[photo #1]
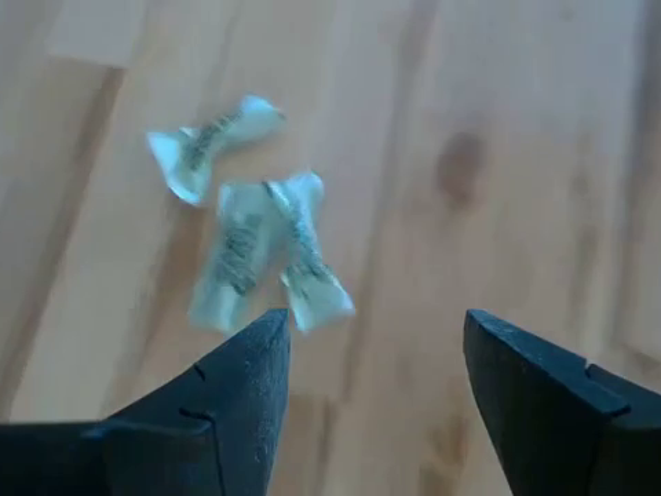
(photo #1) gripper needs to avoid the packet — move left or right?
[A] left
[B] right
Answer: B
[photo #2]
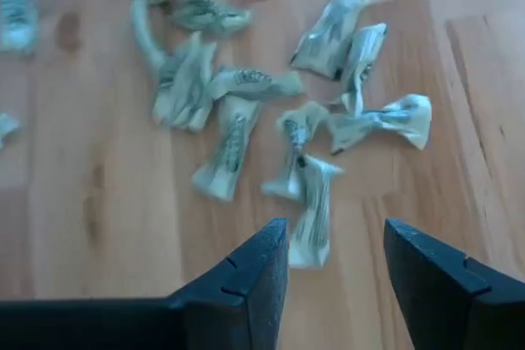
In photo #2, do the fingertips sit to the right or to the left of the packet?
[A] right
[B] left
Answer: B
